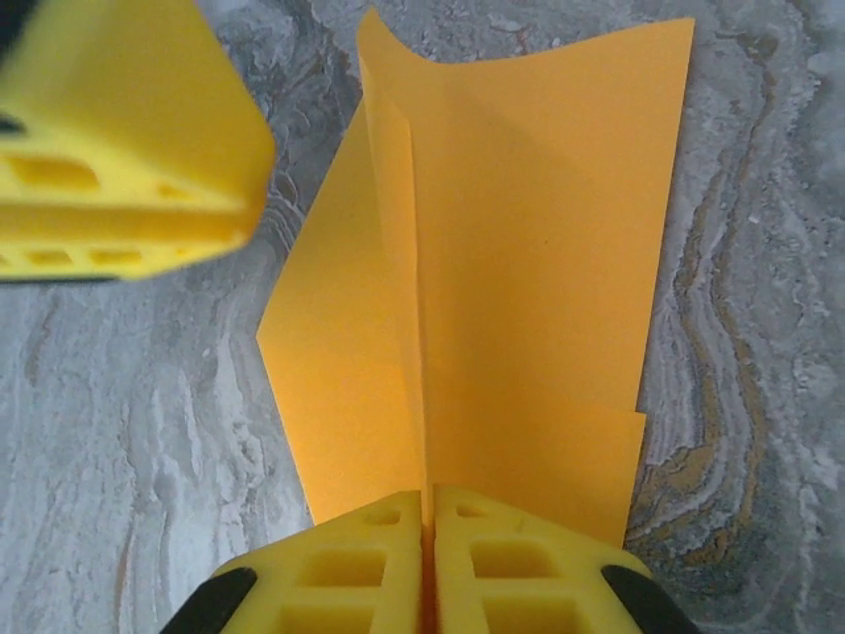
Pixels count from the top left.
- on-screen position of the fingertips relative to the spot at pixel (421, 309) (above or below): below
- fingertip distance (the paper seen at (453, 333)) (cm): 4
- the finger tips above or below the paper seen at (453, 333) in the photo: below
